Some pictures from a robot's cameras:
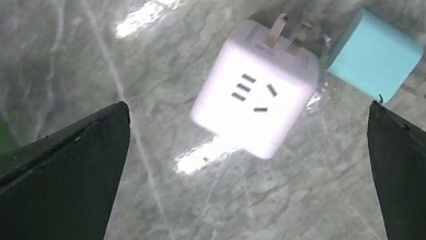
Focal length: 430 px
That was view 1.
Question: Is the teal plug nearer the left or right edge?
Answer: right

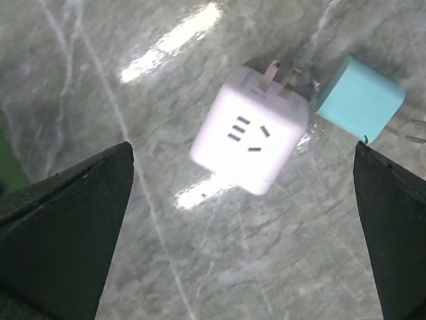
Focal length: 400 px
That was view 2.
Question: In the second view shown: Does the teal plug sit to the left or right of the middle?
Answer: right

